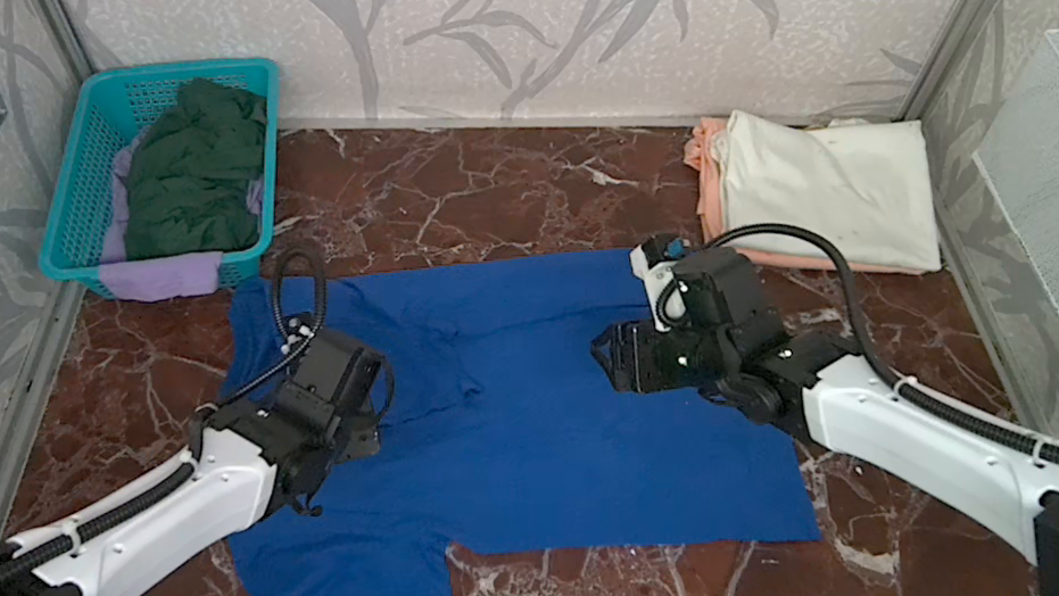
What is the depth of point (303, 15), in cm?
113.9
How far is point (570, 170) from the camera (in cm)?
119.4
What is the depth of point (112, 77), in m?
1.180
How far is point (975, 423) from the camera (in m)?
0.512
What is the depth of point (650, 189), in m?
1.170
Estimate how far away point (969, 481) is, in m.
0.507
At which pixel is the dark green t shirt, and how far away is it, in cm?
(193, 172), 108.7 cm
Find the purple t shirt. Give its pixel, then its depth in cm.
(150, 279), 94.5 cm
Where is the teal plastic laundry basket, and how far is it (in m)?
(109, 105), 1.177 m
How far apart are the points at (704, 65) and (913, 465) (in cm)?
77.1
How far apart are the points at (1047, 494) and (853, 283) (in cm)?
63.0
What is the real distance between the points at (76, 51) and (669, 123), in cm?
84.5
